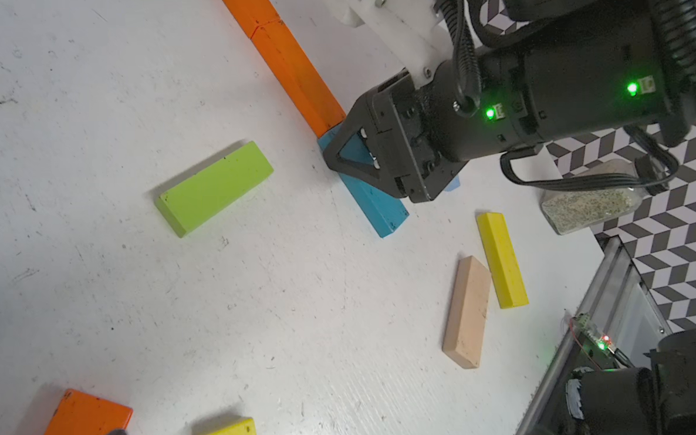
The z-distance from the camera to the point at (243, 261) is 24.0 centimeters.
Between the point at (669, 260) and the point at (274, 302), the nearer to the camera turns out to be the point at (274, 302).
The picture puts the point at (406, 384) at a depth of 29.1 centimeters.
The distance from the point at (624, 55) to the point at (364, 340) is 20.6 centimeters.
